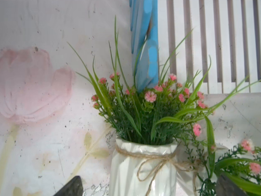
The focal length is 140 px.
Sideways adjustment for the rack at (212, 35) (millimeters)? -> Right: 113 mm
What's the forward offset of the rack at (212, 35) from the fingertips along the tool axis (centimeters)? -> 21.7 cm
